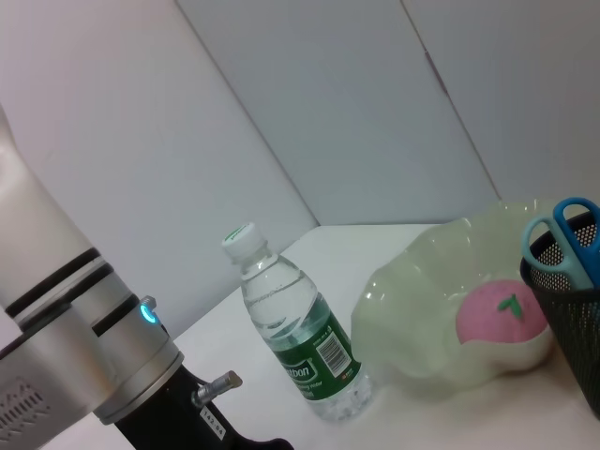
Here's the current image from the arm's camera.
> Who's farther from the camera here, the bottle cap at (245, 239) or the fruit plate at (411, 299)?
The fruit plate is farther.
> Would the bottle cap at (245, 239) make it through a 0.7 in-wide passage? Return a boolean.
false
